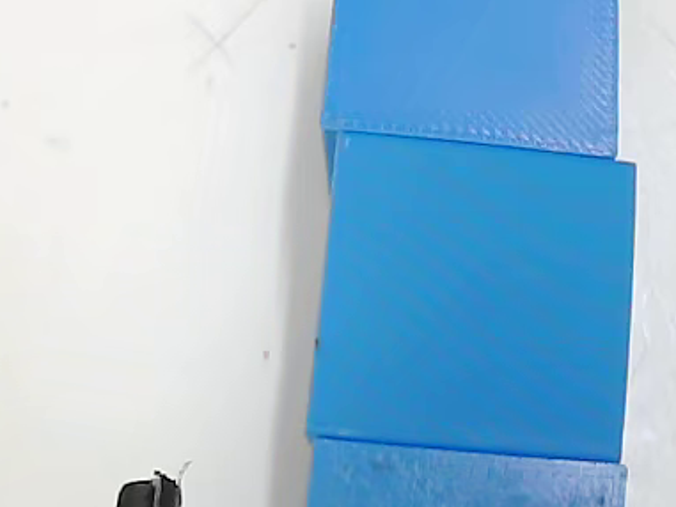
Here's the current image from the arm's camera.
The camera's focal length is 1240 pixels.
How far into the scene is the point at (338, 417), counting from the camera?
It's roughly 191 millimetres from the lens.
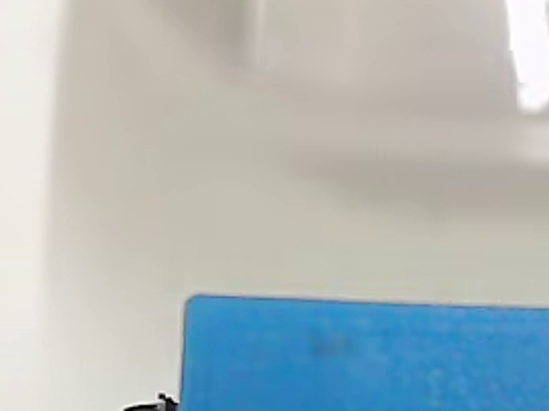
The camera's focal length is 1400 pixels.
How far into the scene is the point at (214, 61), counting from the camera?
It's roughly 331 millimetres from the lens.
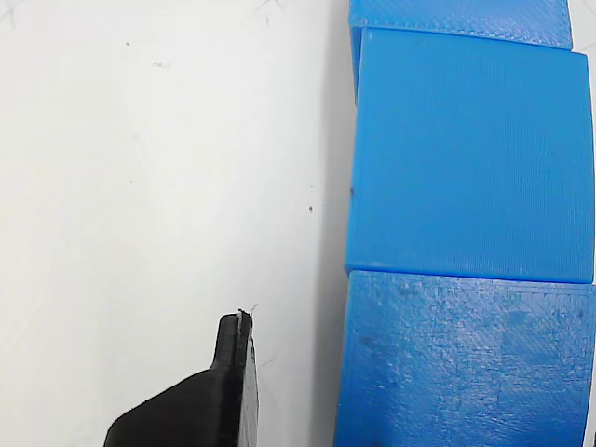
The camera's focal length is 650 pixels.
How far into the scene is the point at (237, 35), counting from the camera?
It's roughly 182 millimetres from the lens.
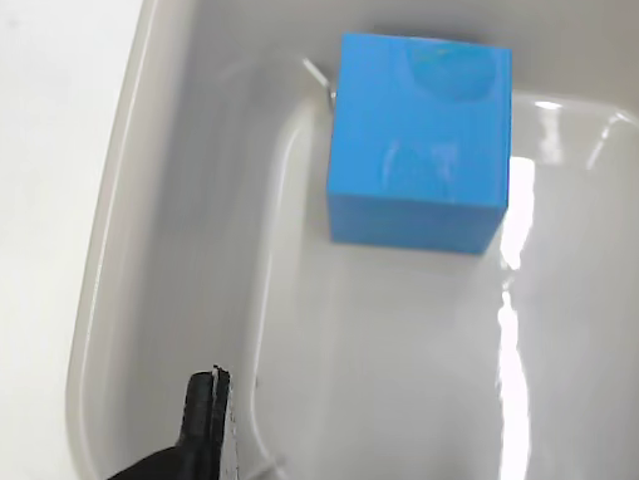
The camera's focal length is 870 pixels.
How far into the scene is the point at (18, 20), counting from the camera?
It's roughly 306 millimetres from the lens.
